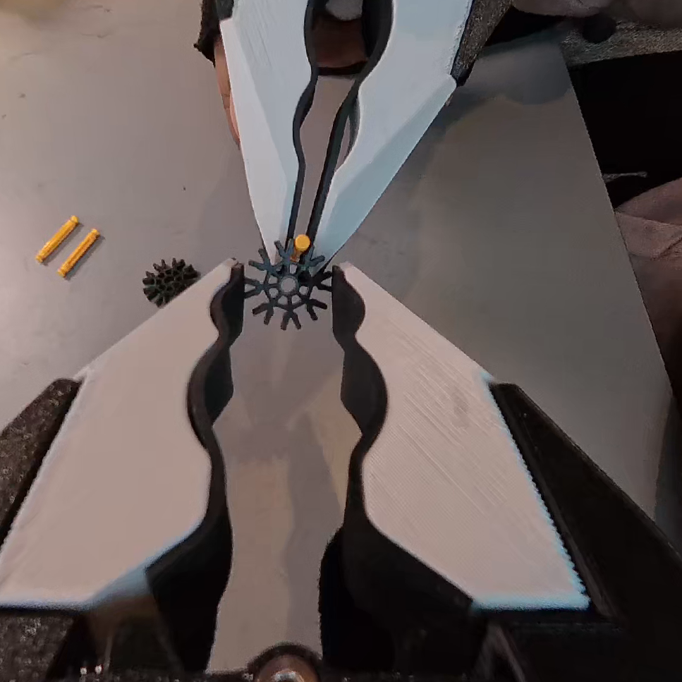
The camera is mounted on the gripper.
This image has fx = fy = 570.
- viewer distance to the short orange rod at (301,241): 14.8 cm
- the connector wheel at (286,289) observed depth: 14.8 cm
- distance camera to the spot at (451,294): 23.8 cm
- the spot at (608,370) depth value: 22.5 cm
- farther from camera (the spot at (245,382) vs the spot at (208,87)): the spot at (208,87)
